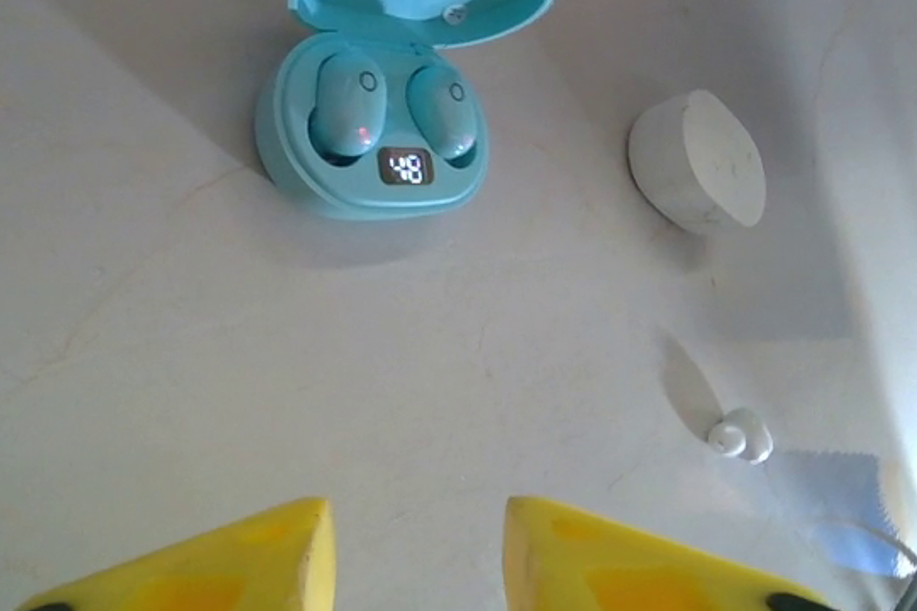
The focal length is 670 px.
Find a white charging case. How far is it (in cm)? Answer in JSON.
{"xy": [695, 160], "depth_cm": 21.7}
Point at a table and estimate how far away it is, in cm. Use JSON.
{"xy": [68, 301], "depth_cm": 11.9}
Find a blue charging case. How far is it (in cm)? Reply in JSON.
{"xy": [382, 131], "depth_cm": 14.6}
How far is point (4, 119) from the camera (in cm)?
11.6
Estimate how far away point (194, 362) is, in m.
0.132
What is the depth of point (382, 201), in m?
0.143
